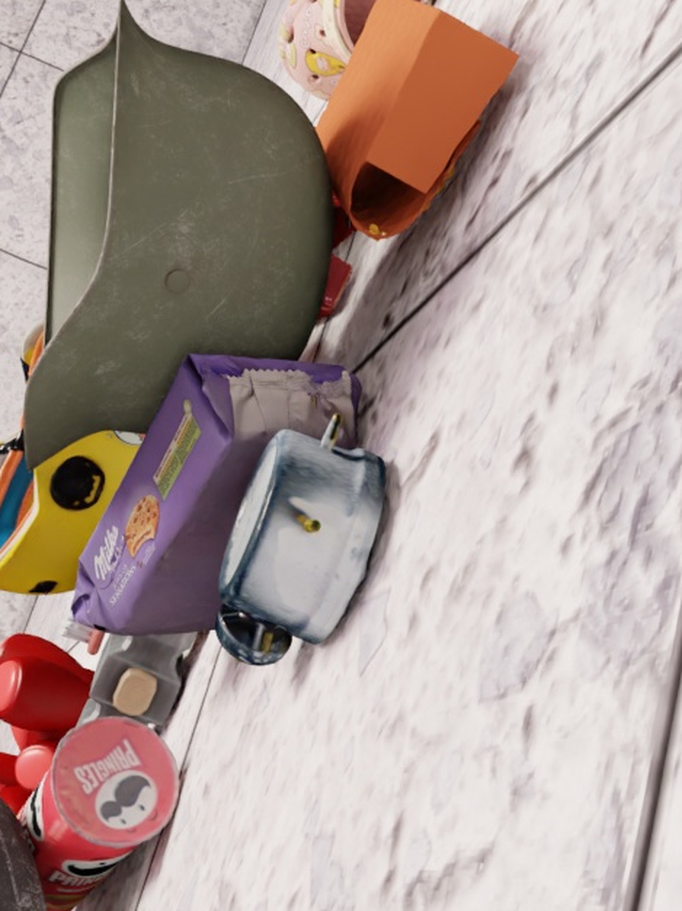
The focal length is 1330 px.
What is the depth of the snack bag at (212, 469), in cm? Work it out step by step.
Endpoints: (291, 360), (144, 634)
Actual size ≈ 16.3 cm
Apparent size = √((291 - 144)² + (634 - 360)²) = 311 px
Depth = focal length × actual size / apparent size = 1330 × 16.3 / 311 = 69.7 cm
